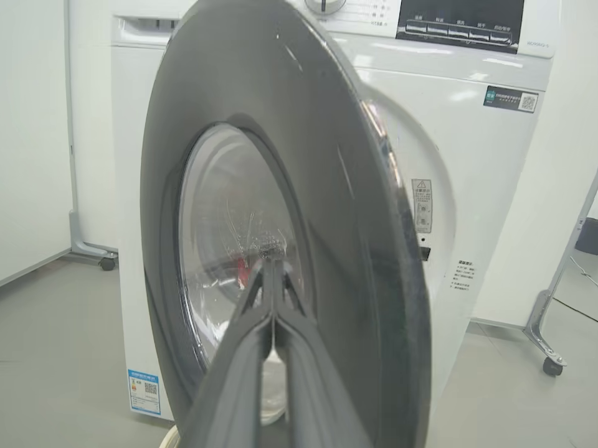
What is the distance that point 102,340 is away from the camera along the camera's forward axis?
2.795ft

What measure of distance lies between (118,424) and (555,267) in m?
1.427

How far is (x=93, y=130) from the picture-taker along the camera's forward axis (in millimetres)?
1092

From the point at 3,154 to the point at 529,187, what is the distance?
1.677 meters

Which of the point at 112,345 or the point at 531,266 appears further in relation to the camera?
the point at 531,266

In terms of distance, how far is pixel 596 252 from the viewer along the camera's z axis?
2880mm

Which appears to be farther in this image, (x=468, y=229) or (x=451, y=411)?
(x=451, y=411)

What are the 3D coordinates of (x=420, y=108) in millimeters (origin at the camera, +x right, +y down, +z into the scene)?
(161, -153, 424)

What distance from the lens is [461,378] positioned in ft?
3.166

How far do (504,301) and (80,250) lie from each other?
172.1 cm

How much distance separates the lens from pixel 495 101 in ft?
1.357

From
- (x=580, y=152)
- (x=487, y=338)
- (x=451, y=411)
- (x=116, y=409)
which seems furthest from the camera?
(x=487, y=338)

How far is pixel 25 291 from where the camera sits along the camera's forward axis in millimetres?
1022

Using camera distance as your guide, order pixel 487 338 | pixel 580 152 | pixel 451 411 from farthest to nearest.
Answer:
pixel 487 338, pixel 580 152, pixel 451 411

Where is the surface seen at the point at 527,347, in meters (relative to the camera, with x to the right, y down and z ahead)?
(0.899, 0.488, 1.211)

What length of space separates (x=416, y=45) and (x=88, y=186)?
1.253m

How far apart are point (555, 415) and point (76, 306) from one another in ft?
5.063

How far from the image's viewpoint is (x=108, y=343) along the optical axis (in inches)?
33.28

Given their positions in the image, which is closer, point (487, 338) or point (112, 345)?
point (112, 345)

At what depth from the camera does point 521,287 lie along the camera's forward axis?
1145mm

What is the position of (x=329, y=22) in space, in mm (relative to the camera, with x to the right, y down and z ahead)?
(40, -268, 417)

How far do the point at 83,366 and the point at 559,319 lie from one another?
201.0 cm

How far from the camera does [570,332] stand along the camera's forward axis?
139.2 cm
